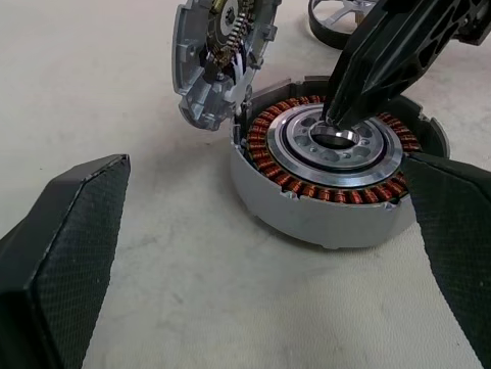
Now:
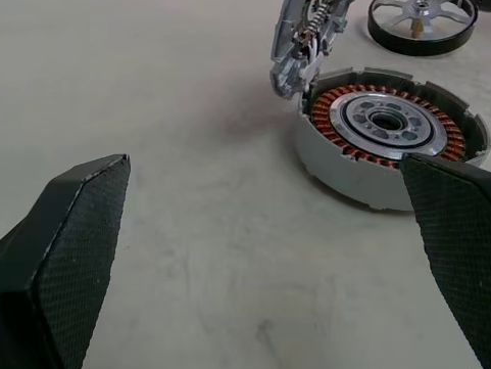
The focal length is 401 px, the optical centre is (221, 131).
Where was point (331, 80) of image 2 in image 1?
[268, 96]
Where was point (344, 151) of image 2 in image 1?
[284, 187]
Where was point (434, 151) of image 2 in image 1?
[391, 169]
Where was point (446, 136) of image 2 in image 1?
[401, 147]
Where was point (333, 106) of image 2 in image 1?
[271, 128]
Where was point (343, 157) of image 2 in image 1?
[283, 196]
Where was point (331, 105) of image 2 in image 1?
[269, 127]
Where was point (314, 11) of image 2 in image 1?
[230, 23]
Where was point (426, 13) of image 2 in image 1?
[368, 4]
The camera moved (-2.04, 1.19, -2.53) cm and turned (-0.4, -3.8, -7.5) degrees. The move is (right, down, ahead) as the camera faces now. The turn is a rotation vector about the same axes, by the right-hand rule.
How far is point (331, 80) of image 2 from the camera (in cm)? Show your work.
Same point in image 1: (268, 96)
Lens distortion: small
Corrected for the turn = (268, 96) rotated by (0.4, 3.8, 7.5) degrees = (300, 101)
Disparity in x = 300 - 331 = -31 px
Pixels from centre = 300 - 221 = 79 px
Depth = (focal length × move right - pixels from centre × move ahead) / disparity = (401 × (-2.04) - 79 × (-2.53)) / (-31) = (-818.04 - (-199.87)) / (-31) = -618.17 / (-31) = 19.9 cm
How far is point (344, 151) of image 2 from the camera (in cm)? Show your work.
Same point in image 1: (284, 187)
Lens distortion: small
Corrected for the turn = (284, 187) rotated by (0.4, 3.8, 7.5) degrees = (304, 194)
Disparity in y = 194 - 151 = 43 px
Pixels from centre = 194 - 131 = 63 px
Depth = (focal length × move down - pixels from centre × move ahead) / disparity = (401 × 1.19 - 63 × (-2.53)) / 43 = (477.19 - (-159.39)) / 43 = 636.58 / 43 = 14.8 cm
